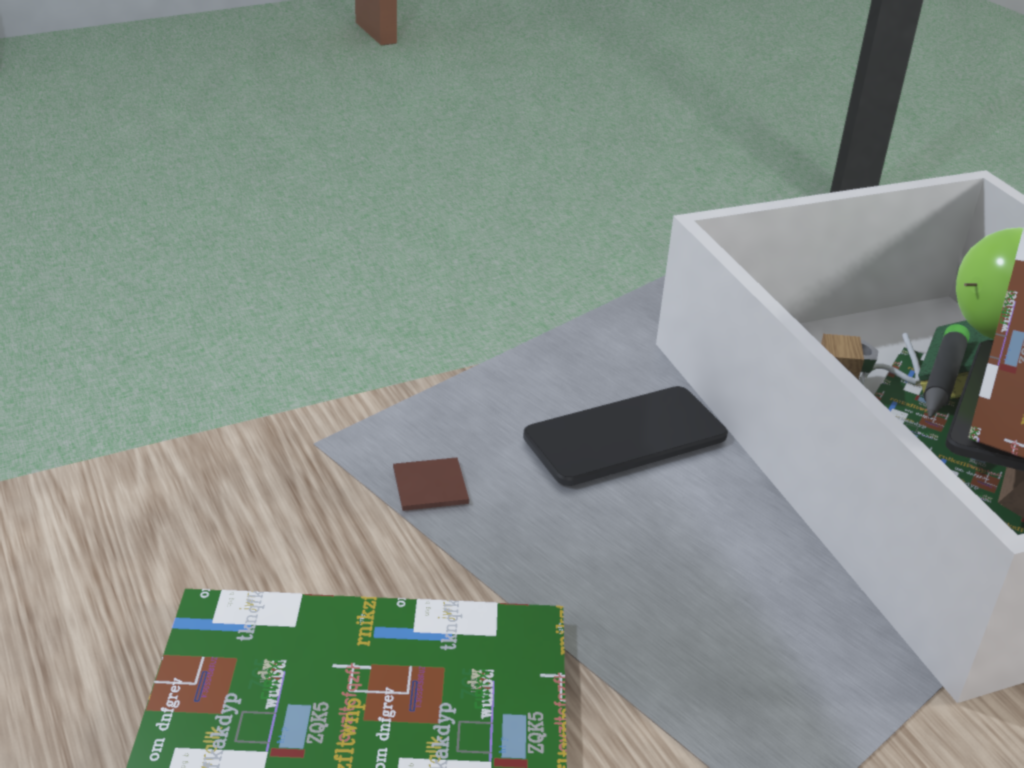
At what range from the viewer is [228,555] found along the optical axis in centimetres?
80.3

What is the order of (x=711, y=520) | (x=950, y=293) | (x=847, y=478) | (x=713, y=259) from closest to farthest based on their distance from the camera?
(x=847, y=478)
(x=711, y=520)
(x=713, y=259)
(x=950, y=293)

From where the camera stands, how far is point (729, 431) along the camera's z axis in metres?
0.935

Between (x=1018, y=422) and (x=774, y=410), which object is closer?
(x=1018, y=422)

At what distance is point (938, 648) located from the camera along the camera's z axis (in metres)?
0.736

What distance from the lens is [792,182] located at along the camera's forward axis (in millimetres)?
3228

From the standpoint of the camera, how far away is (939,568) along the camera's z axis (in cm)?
72.2

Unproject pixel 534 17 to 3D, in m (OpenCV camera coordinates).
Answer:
(0.076, -1.243, 4.181)

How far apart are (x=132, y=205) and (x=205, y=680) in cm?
244.7

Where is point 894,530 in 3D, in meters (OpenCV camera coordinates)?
(0.235, 0.090, 0.758)

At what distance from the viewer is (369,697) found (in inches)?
27.43

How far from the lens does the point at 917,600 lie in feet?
2.453

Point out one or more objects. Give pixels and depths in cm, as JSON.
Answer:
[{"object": "marker", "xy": [946, 368], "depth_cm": 90.2}, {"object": "tile", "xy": [430, 484], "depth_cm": 86.2}]

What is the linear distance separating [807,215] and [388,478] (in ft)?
1.321

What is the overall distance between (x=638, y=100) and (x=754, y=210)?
2754mm

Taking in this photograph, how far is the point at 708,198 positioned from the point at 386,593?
98.11 inches

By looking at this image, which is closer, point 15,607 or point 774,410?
point 15,607

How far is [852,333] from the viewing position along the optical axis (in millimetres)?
1051
